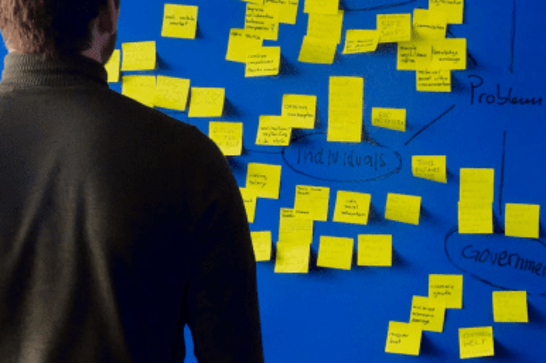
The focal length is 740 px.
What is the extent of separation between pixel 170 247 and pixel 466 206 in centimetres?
113

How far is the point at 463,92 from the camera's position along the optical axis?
6.19 feet

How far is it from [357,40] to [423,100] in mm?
237

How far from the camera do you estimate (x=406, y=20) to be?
6.29 feet

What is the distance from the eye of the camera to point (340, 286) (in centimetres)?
196

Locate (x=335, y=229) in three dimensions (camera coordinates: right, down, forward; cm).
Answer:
(17, 13, 197)

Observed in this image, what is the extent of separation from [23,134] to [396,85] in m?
1.20

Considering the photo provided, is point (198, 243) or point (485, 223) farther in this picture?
point (485, 223)

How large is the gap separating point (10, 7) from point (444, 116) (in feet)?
3.98

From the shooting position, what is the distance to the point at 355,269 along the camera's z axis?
6.41ft

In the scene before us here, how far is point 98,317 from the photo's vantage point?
2.97ft

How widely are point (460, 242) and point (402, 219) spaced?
16 centimetres

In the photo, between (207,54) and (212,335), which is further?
(207,54)

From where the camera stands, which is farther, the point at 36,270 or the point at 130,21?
the point at 130,21

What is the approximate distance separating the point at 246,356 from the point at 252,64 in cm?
117

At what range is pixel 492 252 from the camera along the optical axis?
1868 mm

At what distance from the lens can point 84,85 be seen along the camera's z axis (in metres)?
0.96

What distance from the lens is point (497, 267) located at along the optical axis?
186cm

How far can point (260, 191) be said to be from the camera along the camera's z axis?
2.01 m

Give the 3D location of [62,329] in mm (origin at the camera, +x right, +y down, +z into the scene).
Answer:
(-247, 177, 899)

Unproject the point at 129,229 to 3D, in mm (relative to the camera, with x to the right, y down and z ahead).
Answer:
(-169, 58, 899)
